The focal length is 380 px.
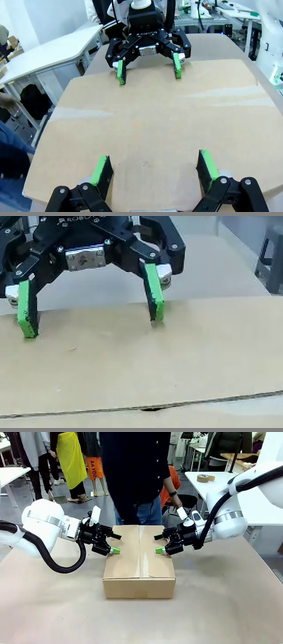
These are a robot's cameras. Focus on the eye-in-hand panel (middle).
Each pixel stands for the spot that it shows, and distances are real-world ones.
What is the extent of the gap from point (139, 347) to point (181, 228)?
3.525 m

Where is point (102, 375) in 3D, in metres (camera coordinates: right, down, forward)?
(-0.023, 0.033, 0.230)

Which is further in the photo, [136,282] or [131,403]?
[136,282]

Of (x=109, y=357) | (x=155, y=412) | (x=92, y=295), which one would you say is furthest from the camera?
(x=92, y=295)

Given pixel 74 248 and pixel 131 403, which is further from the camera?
pixel 74 248

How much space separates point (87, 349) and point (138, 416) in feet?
0.242

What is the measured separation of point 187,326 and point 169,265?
5.2 centimetres

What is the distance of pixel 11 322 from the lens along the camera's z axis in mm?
293

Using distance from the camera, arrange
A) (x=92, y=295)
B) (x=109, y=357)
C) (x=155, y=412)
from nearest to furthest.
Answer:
(x=155, y=412)
(x=109, y=357)
(x=92, y=295)

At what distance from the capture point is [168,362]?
242mm

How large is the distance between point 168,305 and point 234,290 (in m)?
0.278

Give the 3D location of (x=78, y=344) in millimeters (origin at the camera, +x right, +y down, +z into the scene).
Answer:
(-43, 15, 262)

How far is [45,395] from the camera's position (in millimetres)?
214

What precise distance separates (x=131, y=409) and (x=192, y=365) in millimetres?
55

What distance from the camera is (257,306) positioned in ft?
1.016

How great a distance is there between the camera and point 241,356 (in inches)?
9.62

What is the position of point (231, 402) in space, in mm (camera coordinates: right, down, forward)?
(51, 43, 208)

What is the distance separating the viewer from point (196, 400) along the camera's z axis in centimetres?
21.0

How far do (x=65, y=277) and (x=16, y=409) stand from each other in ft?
1.383

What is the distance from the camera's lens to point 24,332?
26.9 centimetres

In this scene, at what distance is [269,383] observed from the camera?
21.5 cm

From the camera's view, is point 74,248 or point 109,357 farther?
point 74,248

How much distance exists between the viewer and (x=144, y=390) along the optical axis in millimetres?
217
